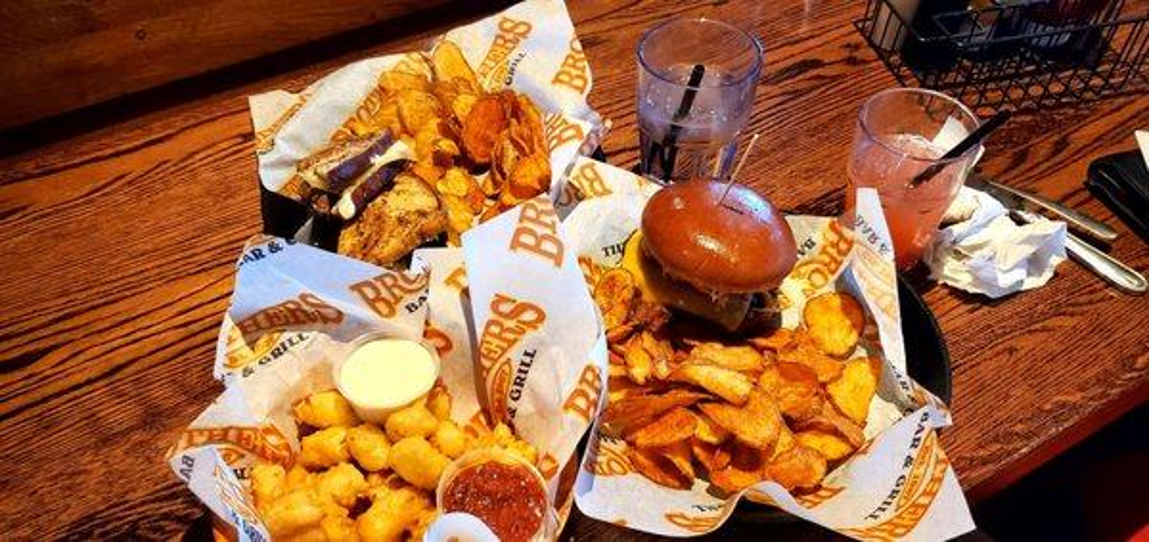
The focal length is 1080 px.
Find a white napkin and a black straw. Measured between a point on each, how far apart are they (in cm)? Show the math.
White napkin: at (992, 248), depth ≈ 79.5 cm
Black straw: at (678, 117), depth ≈ 81.5 cm
Difference in the image plane ≈ 24.9 cm
Depth difference = 81.5 − 79.5 = 2.0 cm
Distance = √(difference in the image plane² + depth difference²) = √(24.9² + 2.0²) = 25.0 cm
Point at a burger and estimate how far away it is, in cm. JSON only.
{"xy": [713, 253], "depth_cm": 70.4}
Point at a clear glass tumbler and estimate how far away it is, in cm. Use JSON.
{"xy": [906, 156], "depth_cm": 75.4}
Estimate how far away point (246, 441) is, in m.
0.661
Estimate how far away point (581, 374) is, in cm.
66.6
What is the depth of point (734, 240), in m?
0.708
